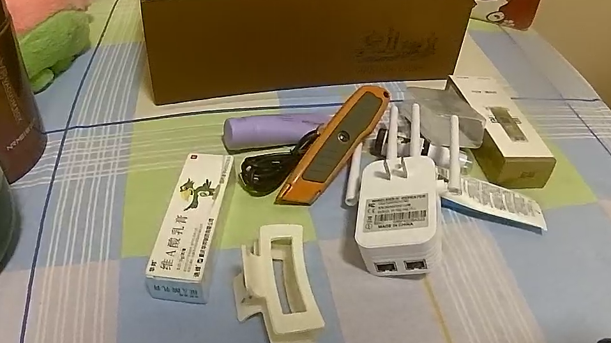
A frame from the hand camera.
Query: Q: distance between the orange utility knife near column 354, row 121 and the brown cardboard box near column 286, row 6?
Result: 13 centimetres
Query: Could you tell me the width of the orange utility knife near column 354, row 121?
Result: 3 centimetres
Query: Quick one: the white wifi extender near column 400, row 190 or the orange utility knife near column 354, row 121, which is farther out from the camera?
Result: The orange utility knife
Query: What's the distance to the brown cardboard box near column 286, row 6 from the camera position?
Result: 40 centimetres
